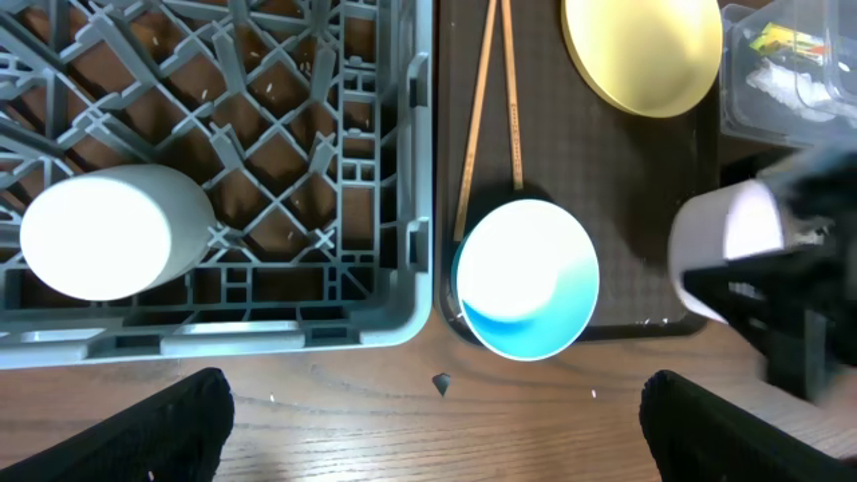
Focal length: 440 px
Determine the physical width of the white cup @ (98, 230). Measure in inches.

Maybe 2.2 in.

